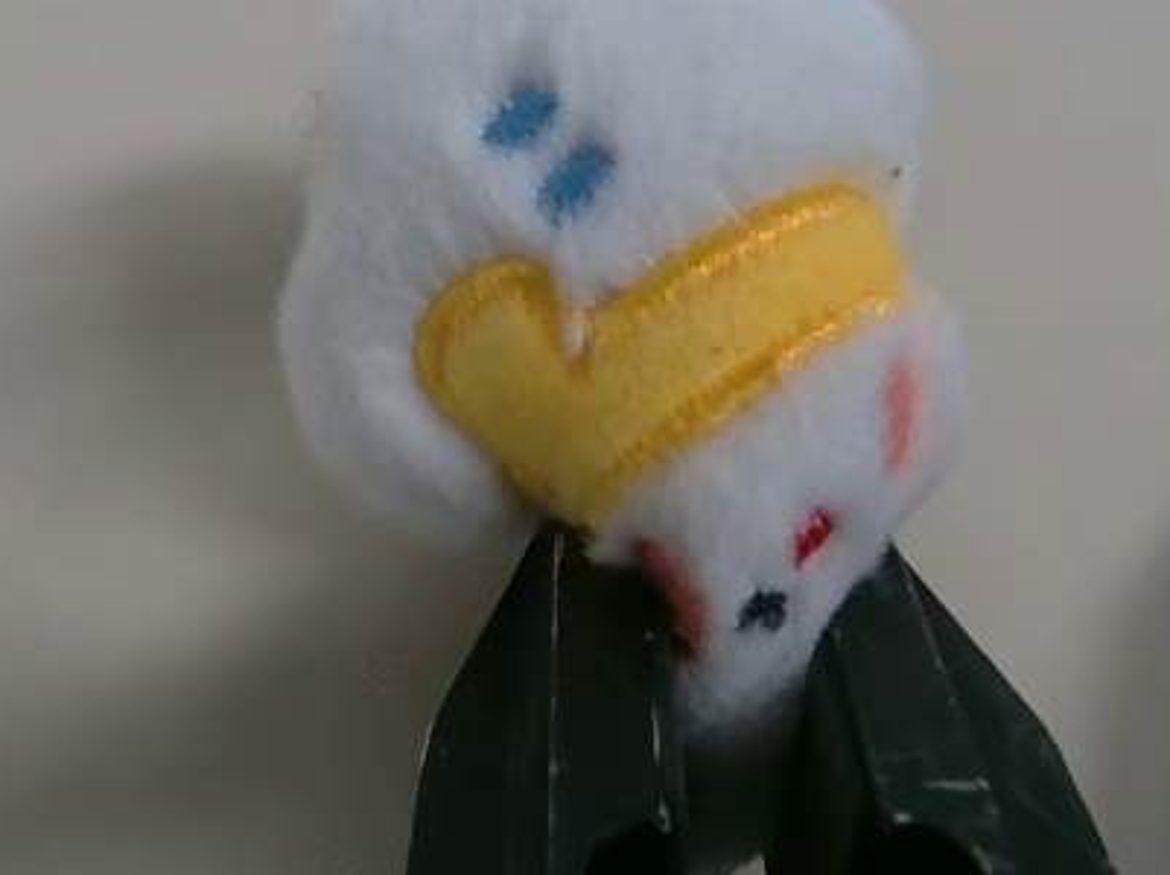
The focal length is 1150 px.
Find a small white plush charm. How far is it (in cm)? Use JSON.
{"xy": [605, 293], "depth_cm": 7.1}
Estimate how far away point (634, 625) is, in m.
0.070
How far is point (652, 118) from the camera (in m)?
0.072
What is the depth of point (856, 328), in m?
0.071
